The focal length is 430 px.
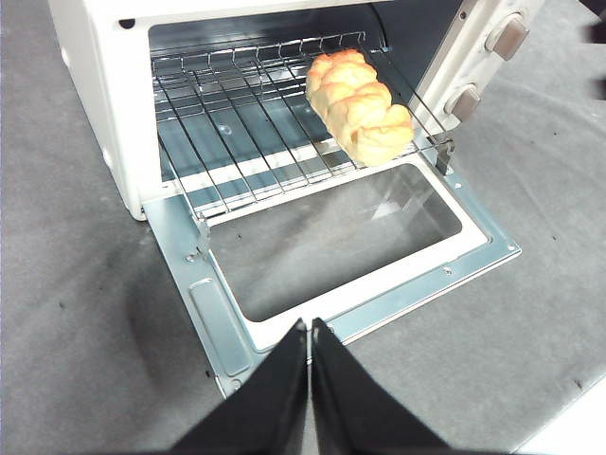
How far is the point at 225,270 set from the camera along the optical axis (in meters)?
0.363

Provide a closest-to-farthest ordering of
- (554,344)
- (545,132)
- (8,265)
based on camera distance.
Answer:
(8,265) → (554,344) → (545,132)

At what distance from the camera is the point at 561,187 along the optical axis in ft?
1.732

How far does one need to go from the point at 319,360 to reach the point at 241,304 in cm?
26.6

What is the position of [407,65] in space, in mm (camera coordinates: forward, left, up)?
(435, -98, 164)

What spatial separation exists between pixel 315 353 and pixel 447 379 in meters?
0.300

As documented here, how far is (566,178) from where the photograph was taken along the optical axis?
540mm

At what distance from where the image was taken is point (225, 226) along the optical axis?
38.7 cm

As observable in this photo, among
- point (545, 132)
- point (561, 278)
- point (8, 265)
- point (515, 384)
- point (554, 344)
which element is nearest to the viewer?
point (8, 265)

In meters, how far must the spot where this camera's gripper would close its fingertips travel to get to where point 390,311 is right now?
0.208

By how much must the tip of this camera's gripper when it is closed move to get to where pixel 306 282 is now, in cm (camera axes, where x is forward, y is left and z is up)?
(24.1, 0.3, -2.0)

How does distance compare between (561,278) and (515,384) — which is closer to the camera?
(515,384)

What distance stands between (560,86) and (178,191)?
607 mm

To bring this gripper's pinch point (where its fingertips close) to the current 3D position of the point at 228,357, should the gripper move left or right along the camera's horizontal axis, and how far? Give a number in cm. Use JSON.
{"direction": "left", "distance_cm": 5.4}

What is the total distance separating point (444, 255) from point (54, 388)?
31.2 cm

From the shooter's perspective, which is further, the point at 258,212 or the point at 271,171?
the point at 258,212

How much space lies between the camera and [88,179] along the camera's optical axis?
1.249 feet

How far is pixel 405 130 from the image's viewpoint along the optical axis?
338 mm

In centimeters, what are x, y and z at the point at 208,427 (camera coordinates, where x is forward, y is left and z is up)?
(7.1, 1.7, -3.3)

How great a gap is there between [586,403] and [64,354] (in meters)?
0.423

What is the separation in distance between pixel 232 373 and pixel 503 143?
0.448 metres

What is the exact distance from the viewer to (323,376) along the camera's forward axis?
0.087 meters

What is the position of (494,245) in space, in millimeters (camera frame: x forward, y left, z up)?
(396, -169, -16)

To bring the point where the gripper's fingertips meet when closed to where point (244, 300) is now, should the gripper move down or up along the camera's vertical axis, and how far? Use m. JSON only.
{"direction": "down", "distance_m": 0.033}

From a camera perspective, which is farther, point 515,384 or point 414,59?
point 414,59

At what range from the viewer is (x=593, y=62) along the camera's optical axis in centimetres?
72.7

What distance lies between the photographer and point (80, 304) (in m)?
0.321
